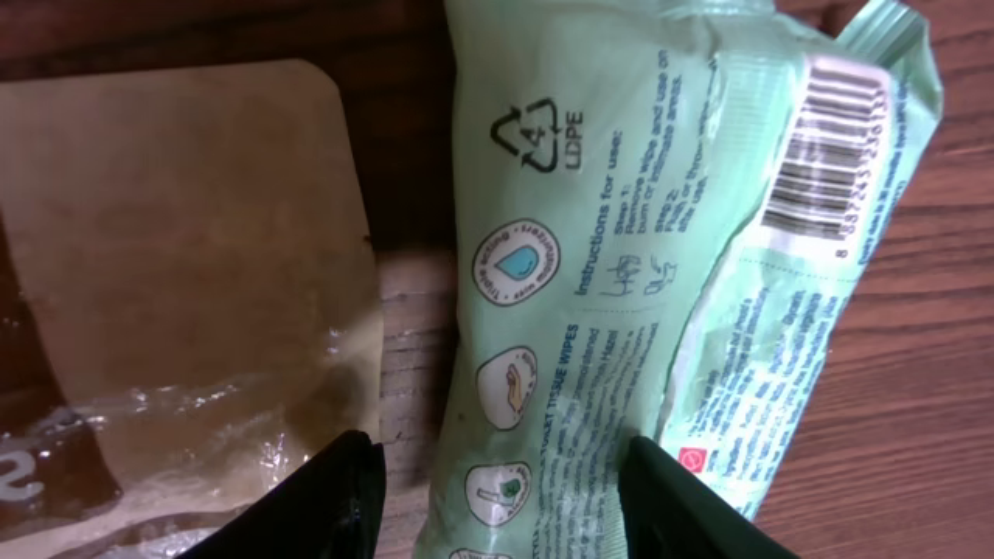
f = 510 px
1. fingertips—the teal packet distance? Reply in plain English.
My estimate: 6.5 cm.
